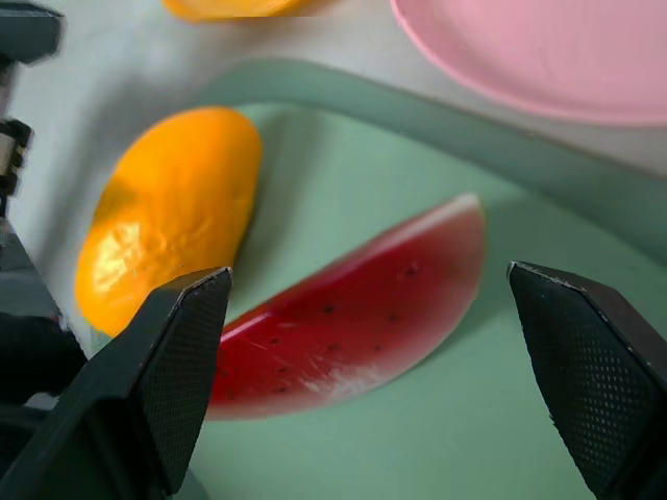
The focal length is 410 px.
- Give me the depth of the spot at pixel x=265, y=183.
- About 19.5cm
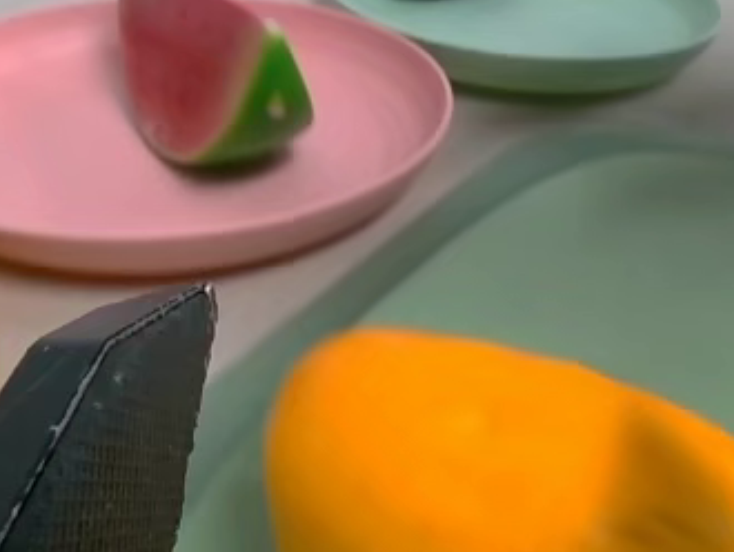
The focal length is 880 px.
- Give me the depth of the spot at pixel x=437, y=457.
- About 12.4cm
